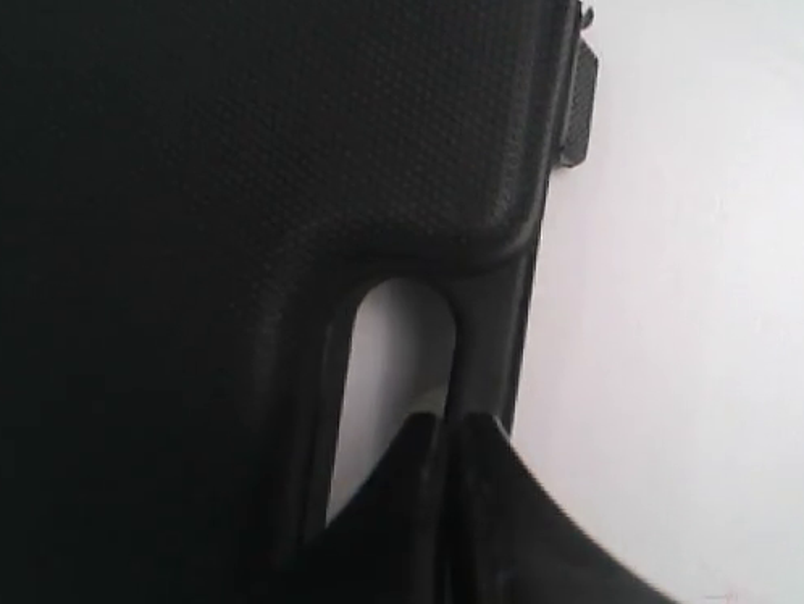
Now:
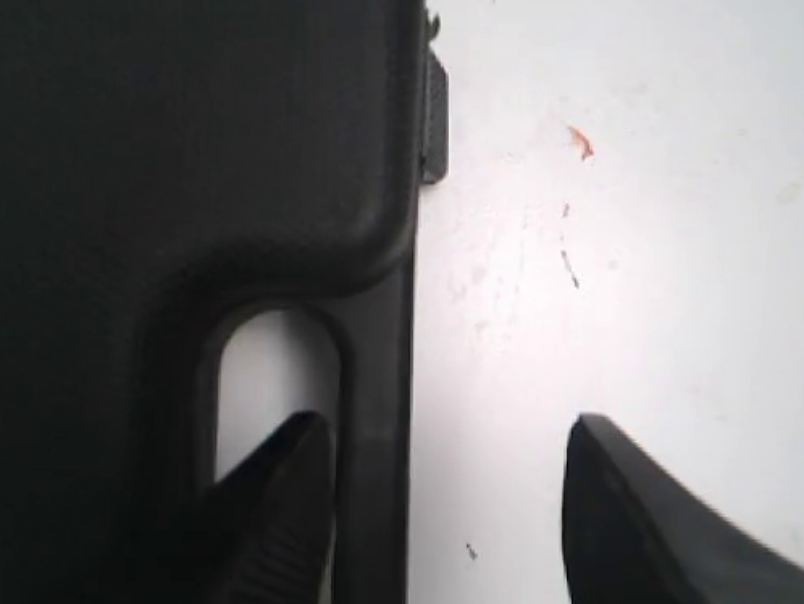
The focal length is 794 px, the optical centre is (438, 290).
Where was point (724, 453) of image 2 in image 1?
out of view
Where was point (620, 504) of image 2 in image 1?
on the gripper
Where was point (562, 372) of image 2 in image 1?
out of view
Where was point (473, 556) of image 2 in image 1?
out of view
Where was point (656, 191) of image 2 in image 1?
out of view
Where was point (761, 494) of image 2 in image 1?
out of view
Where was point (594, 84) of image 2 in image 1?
out of view
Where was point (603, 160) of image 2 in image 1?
out of view
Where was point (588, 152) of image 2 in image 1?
out of view
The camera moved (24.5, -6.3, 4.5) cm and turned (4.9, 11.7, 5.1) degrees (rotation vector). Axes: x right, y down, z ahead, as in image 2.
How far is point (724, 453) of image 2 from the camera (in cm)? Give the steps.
Same point in image 1: out of view, so can't triangulate
Depth: about 19.3 cm
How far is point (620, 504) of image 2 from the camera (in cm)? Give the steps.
Same point in image 1: it moves with the camera, so can't triangulate
Depth: about 9.0 cm
